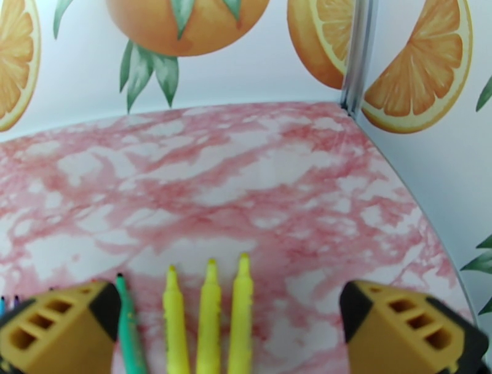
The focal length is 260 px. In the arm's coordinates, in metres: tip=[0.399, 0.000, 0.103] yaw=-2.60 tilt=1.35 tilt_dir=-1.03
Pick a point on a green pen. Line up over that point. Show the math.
Green pen: at (134, 357)
Where the gripper would land: (235, 345)
Offset right in the image ≈ -0.070 m
Offset up in the image ≈ -0.015 m
Image right, in the arm's axes = (cos(yaw), sin(yaw)) = (cos(-2.60), sin(-2.60)) = (-0.857, -0.516)
Image up, in the arm's axes = (-sin(yaw), cos(yaw)) = (0.516, -0.857)
Move = offset right * image right + offset up * image up = -0.070 * (-0.857, -0.516) + (-0.015) * (0.516, -0.857) = (0.052, 0.049) m
Goal = tip + move = (0.399, 0.000) + (0.052, 0.049) = (0.451, 0.049) m
Distance to move = sqrt(0.052^2 + 0.049^2) = 0.071 m
Lined up before moving (within 0.02 m)? 0.071 >= 0.02, so no
